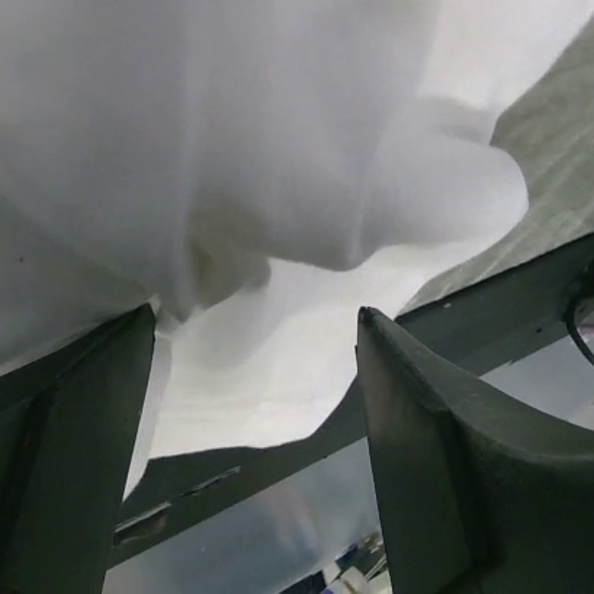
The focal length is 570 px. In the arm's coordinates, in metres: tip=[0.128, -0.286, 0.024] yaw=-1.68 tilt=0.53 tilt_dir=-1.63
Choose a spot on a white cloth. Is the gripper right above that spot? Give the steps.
White cloth: pixel (220, 108)
Where the gripper would land: (241, 301)
Offset right in the image ≈ 0.002 m
Offset up in the image ≈ 0.056 m
Image right, in the arm's axes = (cos(yaw), sin(yaw)) = (cos(-1.68), sin(-1.68)) = (-0.109, -0.994)
Image up, in the arm's axes = (-sin(yaw), cos(yaw)) = (0.994, -0.109)
Move = offset right · image right + offset up · image up = 0.002 · (-0.109, -0.994) + 0.056 · (0.994, -0.109) = (0.055, -0.008) m
Goal = tip + move = (0.128, -0.286) + (0.055, -0.008) = (0.183, -0.294) m
Distance to move = √(0.055² + (-0.008)²) = 0.056 m
Lined up (within 0.02 m)? 0.056 ≥ 0.02, so no
